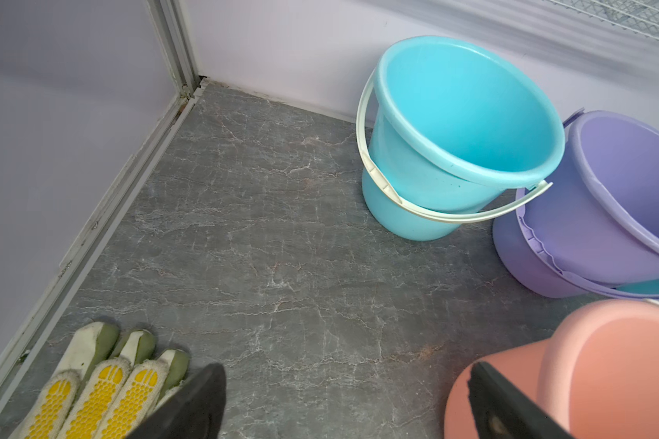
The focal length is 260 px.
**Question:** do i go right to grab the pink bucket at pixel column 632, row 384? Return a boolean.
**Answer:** true

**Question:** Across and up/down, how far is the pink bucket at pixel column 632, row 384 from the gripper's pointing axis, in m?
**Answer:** It's 0.248 meters to the right and 0.124 meters down in the gripper's frame.

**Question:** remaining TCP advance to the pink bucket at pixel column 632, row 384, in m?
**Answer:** The pink bucket at pixel column 632, row 384 is 0.081 meters ahead.

